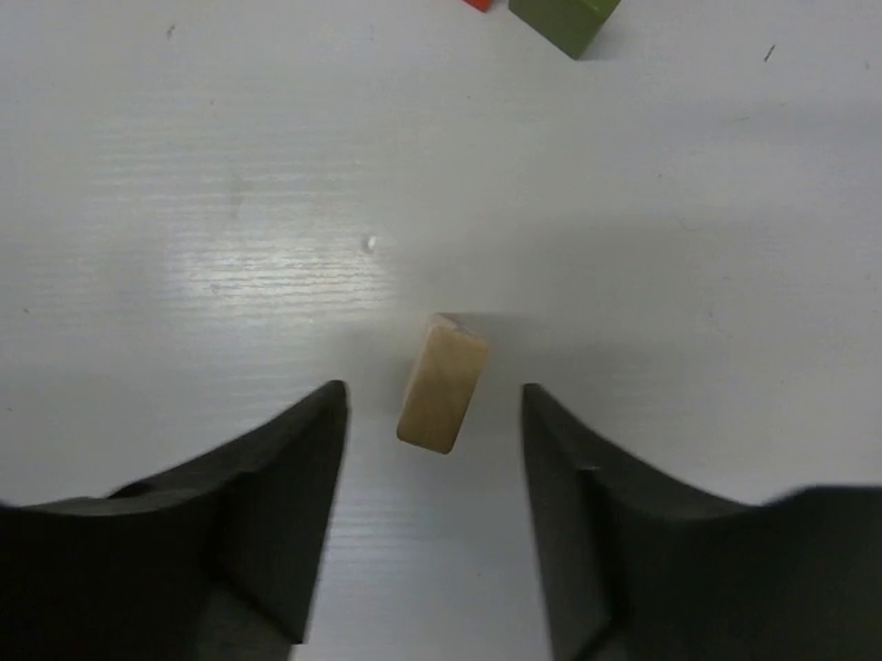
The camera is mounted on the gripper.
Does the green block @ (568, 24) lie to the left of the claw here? no
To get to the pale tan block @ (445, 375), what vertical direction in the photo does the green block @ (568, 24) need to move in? down
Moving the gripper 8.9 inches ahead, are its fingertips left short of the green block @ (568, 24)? no
